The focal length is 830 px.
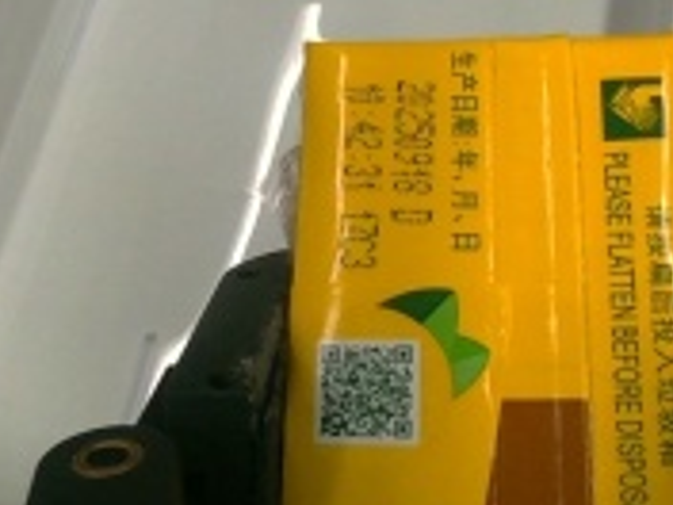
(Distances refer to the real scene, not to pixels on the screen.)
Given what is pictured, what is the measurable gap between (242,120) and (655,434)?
8.01 inches

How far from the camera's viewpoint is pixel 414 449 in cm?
8.1

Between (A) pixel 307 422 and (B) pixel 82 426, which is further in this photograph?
(B) pixel 82 426

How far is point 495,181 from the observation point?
88 mm

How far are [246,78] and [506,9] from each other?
0.283ft

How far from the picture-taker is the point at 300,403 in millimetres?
84

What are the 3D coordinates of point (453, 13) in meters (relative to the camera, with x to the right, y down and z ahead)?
(0.038, -0.077, 0.267)

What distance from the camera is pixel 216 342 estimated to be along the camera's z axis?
81 millimetres

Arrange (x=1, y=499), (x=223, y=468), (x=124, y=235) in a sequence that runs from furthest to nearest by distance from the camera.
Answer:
(x=124, y=235)
(x=1, y=499)
(x=223, y=468)

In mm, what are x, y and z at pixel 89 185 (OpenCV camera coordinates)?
(-76, -21, 264)

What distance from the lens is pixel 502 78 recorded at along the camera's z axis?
90 mm

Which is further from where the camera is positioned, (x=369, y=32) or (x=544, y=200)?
(x=369, y=32)

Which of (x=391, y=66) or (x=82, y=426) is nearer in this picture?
(x=391, y=66)

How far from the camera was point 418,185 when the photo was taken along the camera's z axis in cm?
8.8

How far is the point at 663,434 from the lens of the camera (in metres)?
0.08

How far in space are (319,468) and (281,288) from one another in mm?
20

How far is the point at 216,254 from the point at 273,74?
0.205 feet

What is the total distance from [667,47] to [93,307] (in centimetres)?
19.8

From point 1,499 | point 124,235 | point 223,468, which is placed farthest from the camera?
point 124,235

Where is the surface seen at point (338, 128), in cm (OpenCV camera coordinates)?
(0.0, -1.4, 9.1)

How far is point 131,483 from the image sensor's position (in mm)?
66

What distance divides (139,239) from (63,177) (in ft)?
0.11

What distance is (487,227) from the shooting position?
86 millimetres
